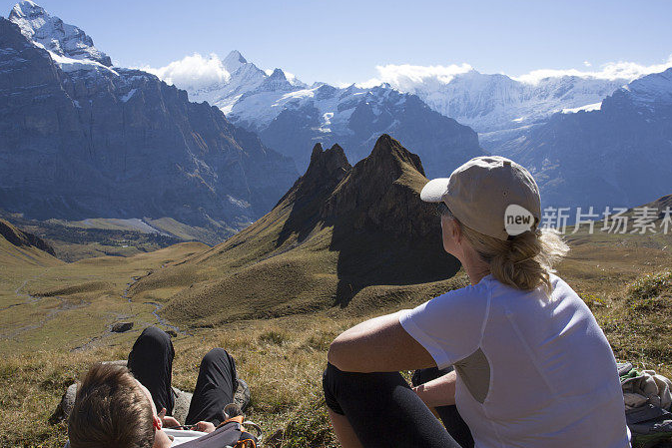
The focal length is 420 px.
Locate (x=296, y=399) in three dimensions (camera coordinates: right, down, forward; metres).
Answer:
(-0.63, 2.78, 6.66)

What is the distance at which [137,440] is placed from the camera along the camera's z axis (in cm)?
278

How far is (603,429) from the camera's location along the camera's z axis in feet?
7.76

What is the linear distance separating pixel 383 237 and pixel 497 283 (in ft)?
238

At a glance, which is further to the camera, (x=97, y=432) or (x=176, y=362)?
(x=176, y=362)

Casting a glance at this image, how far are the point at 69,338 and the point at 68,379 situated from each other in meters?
78.9

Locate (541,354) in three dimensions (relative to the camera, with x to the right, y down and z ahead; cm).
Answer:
(110, 70, 229)

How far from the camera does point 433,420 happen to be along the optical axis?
10.4 ft

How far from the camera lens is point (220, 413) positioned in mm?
4962

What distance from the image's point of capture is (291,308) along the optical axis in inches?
2466

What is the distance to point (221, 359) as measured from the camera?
6024mm

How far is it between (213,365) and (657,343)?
6.56m

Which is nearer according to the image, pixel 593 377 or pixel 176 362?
pixel 593 377

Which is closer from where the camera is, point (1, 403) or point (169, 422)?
point (169, 422)

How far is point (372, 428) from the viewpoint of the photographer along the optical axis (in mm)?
3096

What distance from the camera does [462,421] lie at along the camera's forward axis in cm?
366

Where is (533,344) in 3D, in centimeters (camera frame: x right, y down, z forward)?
(106, 65, 228)

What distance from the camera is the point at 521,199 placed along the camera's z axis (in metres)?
2.65

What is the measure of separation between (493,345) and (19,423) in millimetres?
7409

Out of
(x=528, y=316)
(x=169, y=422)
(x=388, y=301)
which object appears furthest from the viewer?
(x=388, y=301)

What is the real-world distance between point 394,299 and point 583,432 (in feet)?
174

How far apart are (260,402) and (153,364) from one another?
2056 millimetres

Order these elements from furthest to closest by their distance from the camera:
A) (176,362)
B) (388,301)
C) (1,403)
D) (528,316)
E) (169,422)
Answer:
(388,301)
(176,362)
(1,403)
(169,422)
(528,316)
